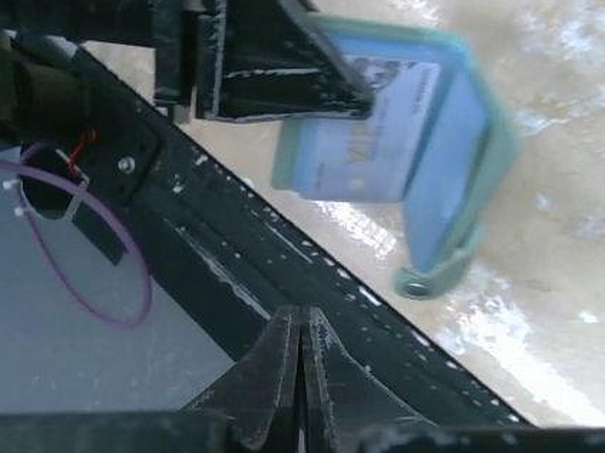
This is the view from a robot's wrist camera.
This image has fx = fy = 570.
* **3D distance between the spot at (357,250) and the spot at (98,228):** 9.3 in
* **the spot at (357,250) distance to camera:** 15.0 in
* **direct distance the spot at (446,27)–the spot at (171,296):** 11.0 in
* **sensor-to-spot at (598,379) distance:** 12.3 in
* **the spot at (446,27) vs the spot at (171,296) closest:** the spot at (446,27)
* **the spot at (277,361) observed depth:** 4.0 in
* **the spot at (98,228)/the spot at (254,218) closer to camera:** the spot at (254,218)
